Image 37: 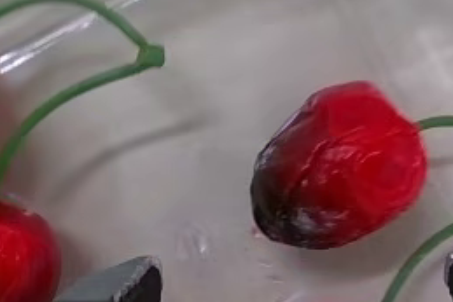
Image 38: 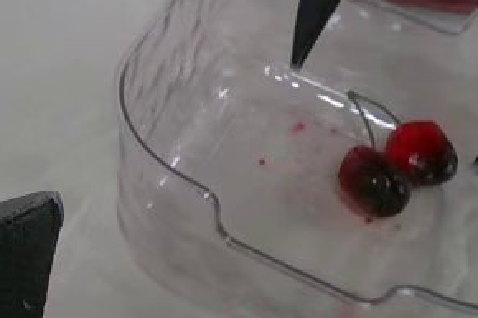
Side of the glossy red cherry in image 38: right.
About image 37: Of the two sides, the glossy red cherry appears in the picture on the right.
